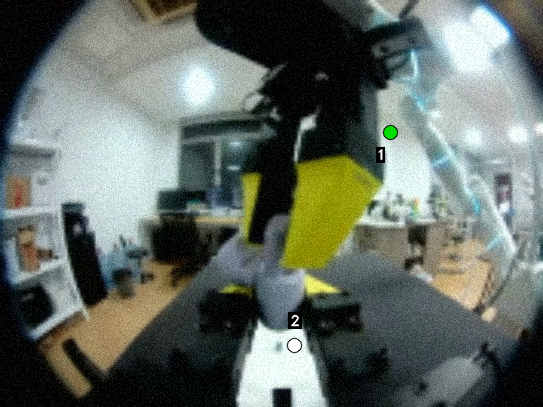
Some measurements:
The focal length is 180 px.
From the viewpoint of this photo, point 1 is 2.68m away.
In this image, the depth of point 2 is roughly 0.22m.
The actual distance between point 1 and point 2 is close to 3.61m.
